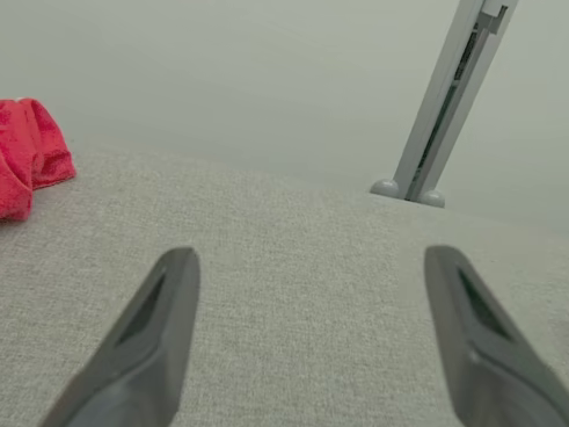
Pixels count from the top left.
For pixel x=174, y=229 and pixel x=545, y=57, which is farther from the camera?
Pixel x=545, y=57 is deeper.

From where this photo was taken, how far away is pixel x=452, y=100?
The depth is 752 mm.

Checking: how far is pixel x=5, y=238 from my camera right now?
Around 282 mm.

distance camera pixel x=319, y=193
It's about 426 mm away.

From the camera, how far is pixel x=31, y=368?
Roughly 219 mm from the viewpoint.

